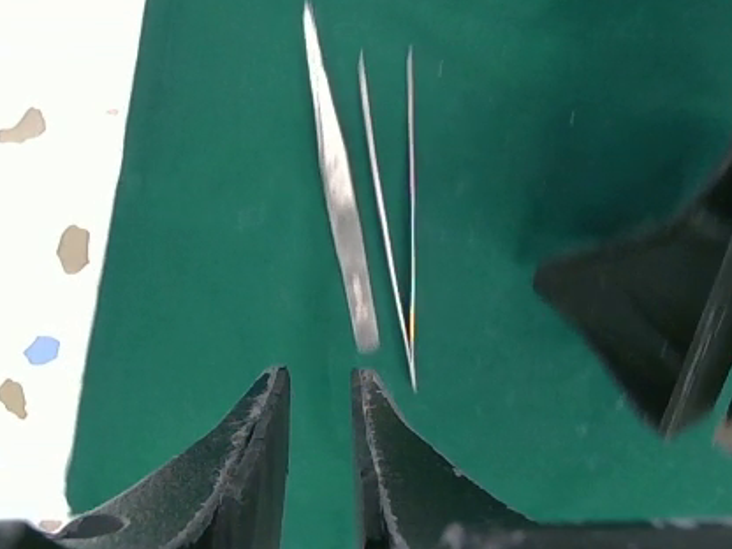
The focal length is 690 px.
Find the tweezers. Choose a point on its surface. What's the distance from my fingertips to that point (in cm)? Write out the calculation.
Where the fingertips would meet: pixel (321, 376), depth ≈ 14.8 cm
Tweezers: pixel (331, 141), depth ≈ 25.1 cm
Forward = object depth − fingertip depth = 25.1 − 14.8 = 10.3 cm
Right of the fingertips ≈ -0.2 cm
Down from the fingertips ≈ -6.9 cm
Distance = √(forward² + right² + down²) = √(10.3² + (-0.2)² + (-6.9)²) = 12.4 cm
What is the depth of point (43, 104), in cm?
23.8
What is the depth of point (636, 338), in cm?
21.6
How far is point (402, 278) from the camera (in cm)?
27.2
